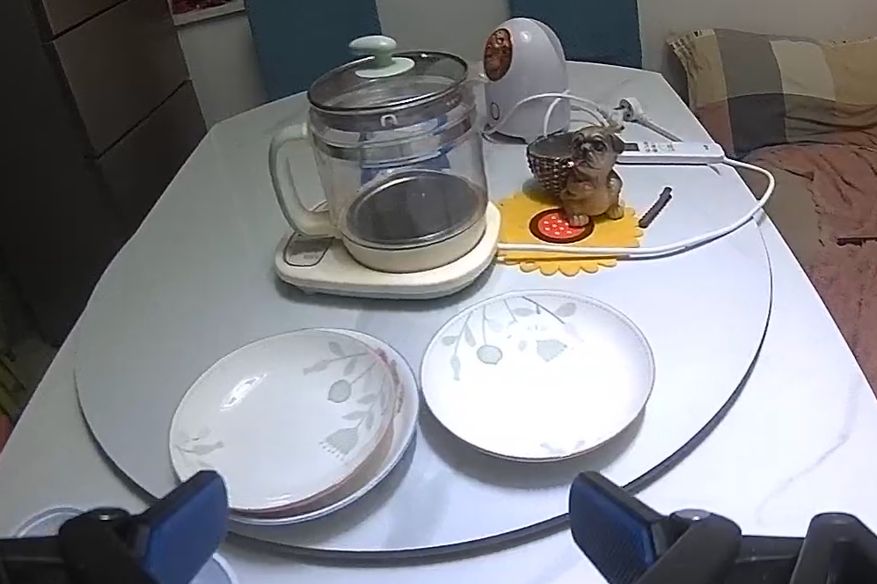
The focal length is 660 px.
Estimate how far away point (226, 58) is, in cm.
183.6
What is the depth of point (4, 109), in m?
1.426
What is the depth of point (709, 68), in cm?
152.6
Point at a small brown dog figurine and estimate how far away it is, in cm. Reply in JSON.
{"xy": [591, 192], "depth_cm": 65.6}
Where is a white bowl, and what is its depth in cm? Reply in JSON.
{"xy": [288, 413], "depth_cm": 51.6}
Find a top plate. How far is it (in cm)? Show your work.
Pixel: (543, 374)
Endpoints: (420, 375), (654, 375)
Size in pixels = 654 − 420 = 234 px
Physical size ≈ 18.2 cm
Distance from the camera = focal length × physical size / size in pixels = 660 × 18.2 / 234 = 51.3 cm
